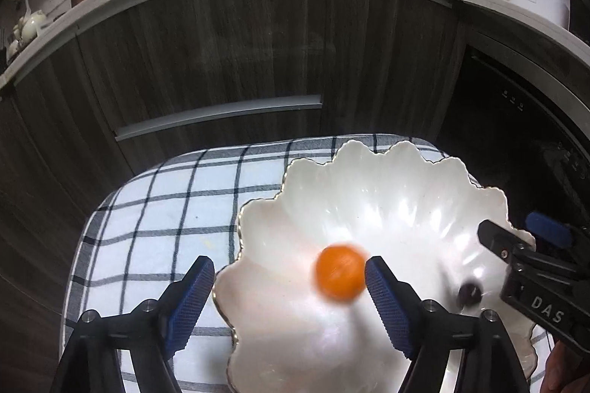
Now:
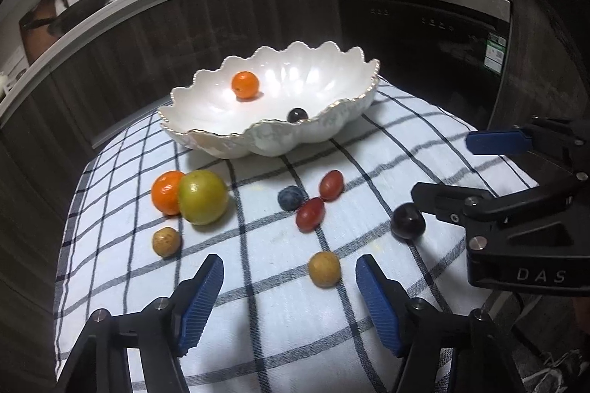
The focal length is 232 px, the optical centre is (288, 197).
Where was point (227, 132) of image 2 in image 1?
[327, 325]
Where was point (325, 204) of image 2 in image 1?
out of view
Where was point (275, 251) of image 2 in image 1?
out of view
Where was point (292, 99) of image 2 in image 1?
[426, 271]
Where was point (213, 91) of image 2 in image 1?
[312, 204]
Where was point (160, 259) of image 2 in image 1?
out of view
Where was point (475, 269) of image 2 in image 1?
on the gripper
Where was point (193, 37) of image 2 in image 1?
[277, 36]
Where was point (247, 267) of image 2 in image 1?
out of view
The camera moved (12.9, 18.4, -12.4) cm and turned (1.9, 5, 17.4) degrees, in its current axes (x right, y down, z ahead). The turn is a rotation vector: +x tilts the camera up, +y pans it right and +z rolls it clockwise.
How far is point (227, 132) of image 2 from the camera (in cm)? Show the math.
Match in image 1: (327, 325)
Lens distortion: too large to triangulate
Depth ~ 29.1 cm
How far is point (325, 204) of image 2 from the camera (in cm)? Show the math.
Match in image 1: out of view, so can't triangulate
Depth ~ 19.5 cm
